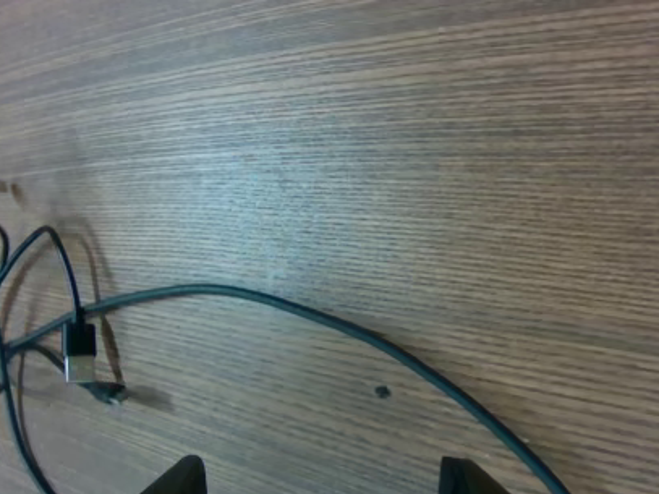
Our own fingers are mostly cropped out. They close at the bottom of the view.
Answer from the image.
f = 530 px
Measured at the fingertips, my distance to the plug seen at x=78, y=331 is 7.8 inches.
